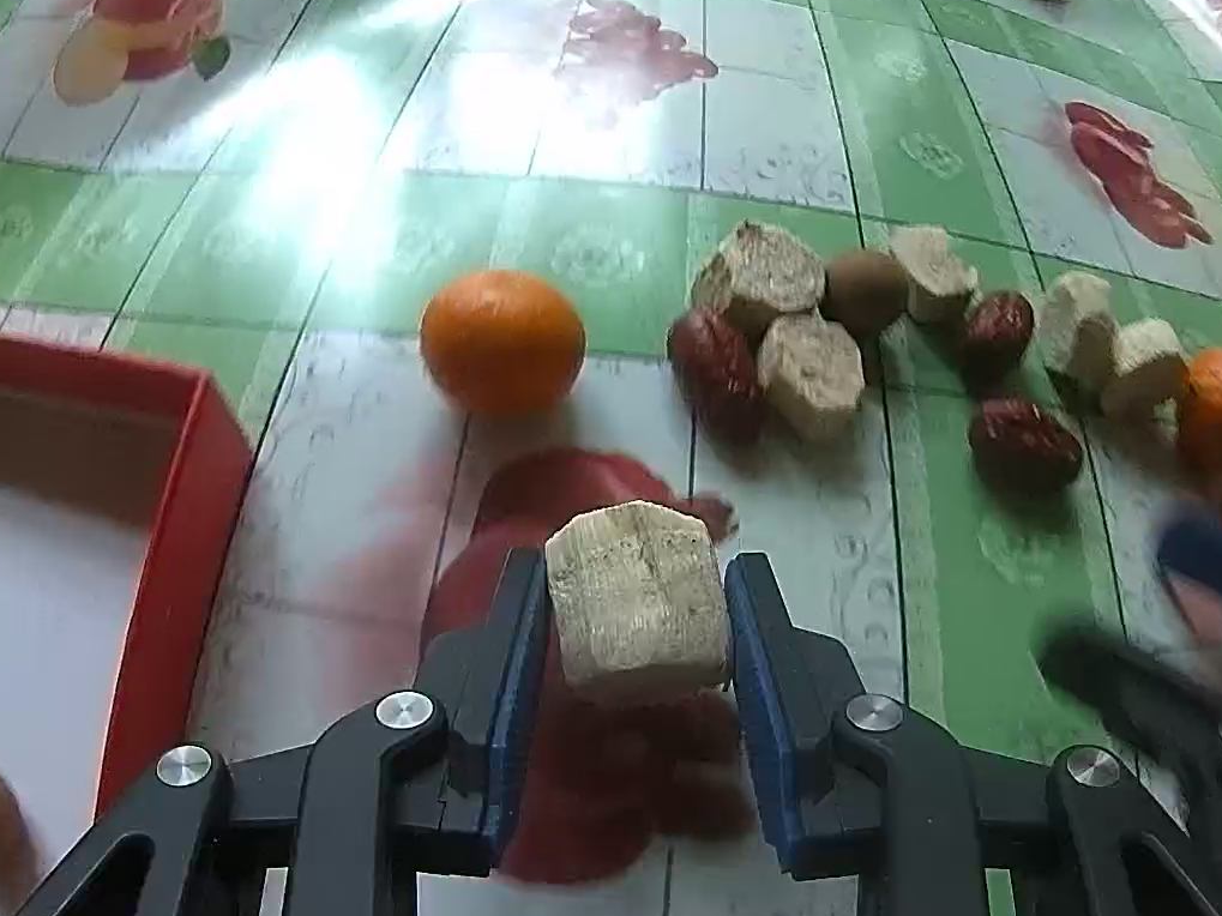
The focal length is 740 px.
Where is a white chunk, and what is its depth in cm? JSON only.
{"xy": [639, 615], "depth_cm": 10.3}
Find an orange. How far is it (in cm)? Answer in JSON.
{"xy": [499, 335], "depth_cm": 14.1}
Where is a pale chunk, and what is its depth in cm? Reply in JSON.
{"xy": [759, 275], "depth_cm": 16.5}
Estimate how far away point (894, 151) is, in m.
0.225
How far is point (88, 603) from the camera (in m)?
0.120
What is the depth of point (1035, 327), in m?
0.190
